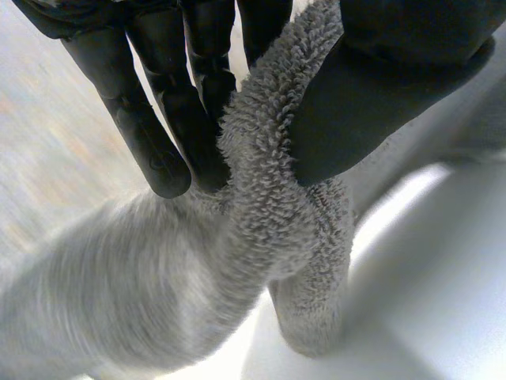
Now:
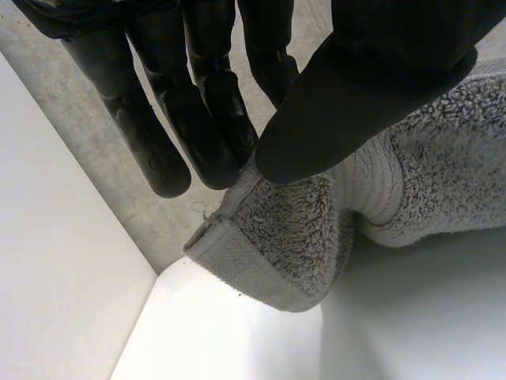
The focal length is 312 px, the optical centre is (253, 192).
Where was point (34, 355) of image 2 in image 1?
out of view
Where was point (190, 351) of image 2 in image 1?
out of view
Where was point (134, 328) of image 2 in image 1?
out of view
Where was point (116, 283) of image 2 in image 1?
out of view
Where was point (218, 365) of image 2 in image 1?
out of view
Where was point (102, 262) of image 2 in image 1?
out of view
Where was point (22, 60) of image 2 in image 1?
out of view
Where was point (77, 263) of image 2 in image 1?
out of view
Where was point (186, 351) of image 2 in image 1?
out of view
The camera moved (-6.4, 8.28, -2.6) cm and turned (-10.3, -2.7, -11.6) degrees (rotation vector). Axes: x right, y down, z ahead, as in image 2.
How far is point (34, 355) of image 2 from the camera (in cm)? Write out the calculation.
Match in image 1: out of view, so can't triangulate
Depth by eye ≈ 33.6 cm
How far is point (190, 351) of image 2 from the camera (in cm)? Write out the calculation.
Match in image 1: out of view, so can't triangulate
Depth by eye ≈ 36.9 cm
